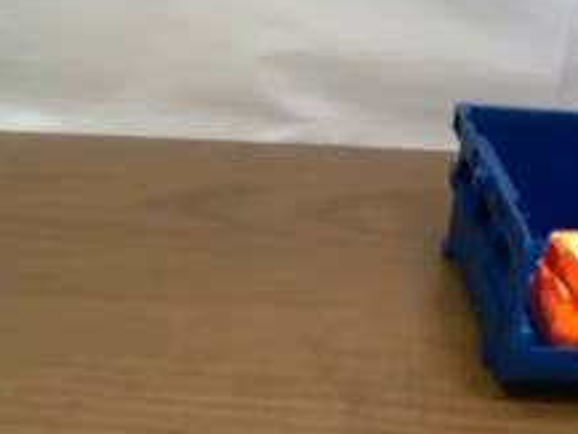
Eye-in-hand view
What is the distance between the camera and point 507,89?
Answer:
23.1 inches
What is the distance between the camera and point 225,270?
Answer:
18.2 inches
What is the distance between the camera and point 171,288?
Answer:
17.5 inches
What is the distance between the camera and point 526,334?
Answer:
14.1 inches
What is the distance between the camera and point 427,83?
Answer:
23.0 inches
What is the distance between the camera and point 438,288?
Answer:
18.1 inches
